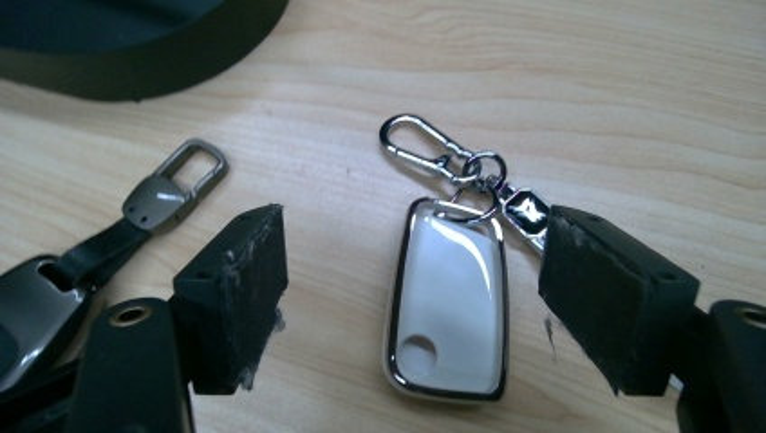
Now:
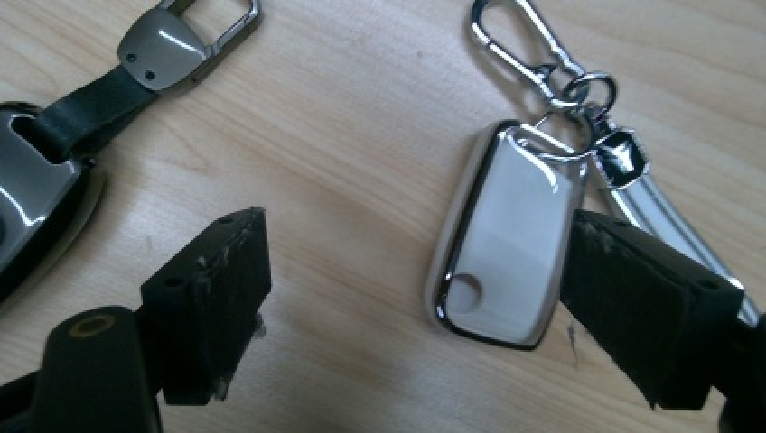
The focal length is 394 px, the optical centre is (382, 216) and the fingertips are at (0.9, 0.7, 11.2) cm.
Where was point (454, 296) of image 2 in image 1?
[409, 360]
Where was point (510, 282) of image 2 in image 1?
[459, 336]
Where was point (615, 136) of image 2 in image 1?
[518, 196]
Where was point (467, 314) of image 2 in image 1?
[425, 375]
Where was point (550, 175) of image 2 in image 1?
[471, 236]
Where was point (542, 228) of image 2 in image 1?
[476, 280]
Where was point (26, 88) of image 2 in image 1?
[53, 247]
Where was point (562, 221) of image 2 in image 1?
[493, 272]
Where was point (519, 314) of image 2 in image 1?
[476, 366]
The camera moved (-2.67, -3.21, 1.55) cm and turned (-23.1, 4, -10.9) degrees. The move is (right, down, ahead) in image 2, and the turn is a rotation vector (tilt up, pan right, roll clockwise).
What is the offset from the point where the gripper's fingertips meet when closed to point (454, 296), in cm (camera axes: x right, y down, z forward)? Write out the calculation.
Match in image 1: (409, 360)
Lens distortion: small
Without the rotation = (409, 360) rotated by (23.1, -4, 10.9) degrees = (369, 196)
Disparity in y = 196 - 296 = -100 px
Pixels from centre = 196 - 216 = -20 px
Depth = (focal length * move down - pixels from centre * move ahead) / disparity = (394 * (-3.21) - (-20) * 1.55) / (-100) = (-1264.74 - (-31)) / (-100) = -1233.74 / (-100) = 12.3 cm
Right of the camera = (x - centre x) * depth / focal length = (454 - 382) * 12.3 / 394 = 2.2 cm
Down from the camera = (y - centre y) * depth / focal length = (296 - 216) * 12.3 / 394 = 2.5 cm
From the fingertips = (right, down, depth) - fingertips = (2.2, 2.5, 12.3) - (0.9, 0.7, 11.2) = (1.3, 1.8, 1.1) cm
Would the fingertips close on that exact spot? no
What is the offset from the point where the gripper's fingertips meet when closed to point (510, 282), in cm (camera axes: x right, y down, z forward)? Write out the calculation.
Match in image 1: (459, 336)
Lens distortion: small
Without the rotation = (459, 336) rotated by (23.1, -4, 10.9) degrees = (420, 183)
Disparity in y = 183 - 282 = -99 px
Pixels from centre = 183 - 216 = -33 px
Depth = (focal length * move down - pixels from centre * move ahead) / disparity = (394 * (-3.21) - (-33) * 1.55) / (-99) = (-1264.74 - (-51.15)) / (-99) = -1213.59 / (-99) = 12.3 cm
Right of the camera = (x - centre x) * depth / focal length = (510 - 382) * 12.3 / 394 = 4.0 cm
Down from the camera = (y - centre y) * depth / focal length = (282 - 216) * 12.3 / 394 = 2.1 cm
From the fingertips = (right, down, depth) - fingertips = (4.0, 2.1, 12.3) - (0.9, 0.7, 11.2) = (3.1, 1.4, 1.1) cm
Would the fingertips close on that exact spot? maybe
